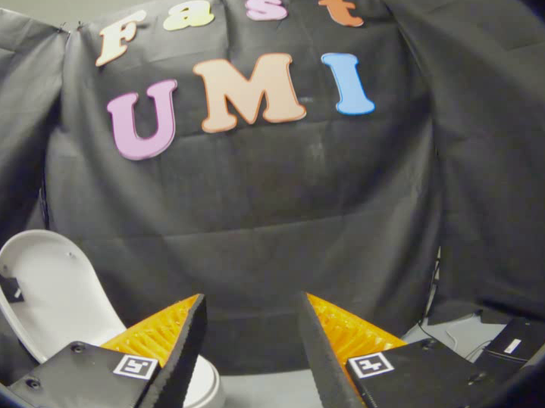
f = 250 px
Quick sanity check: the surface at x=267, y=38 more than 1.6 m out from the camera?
No.
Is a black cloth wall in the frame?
Yes.
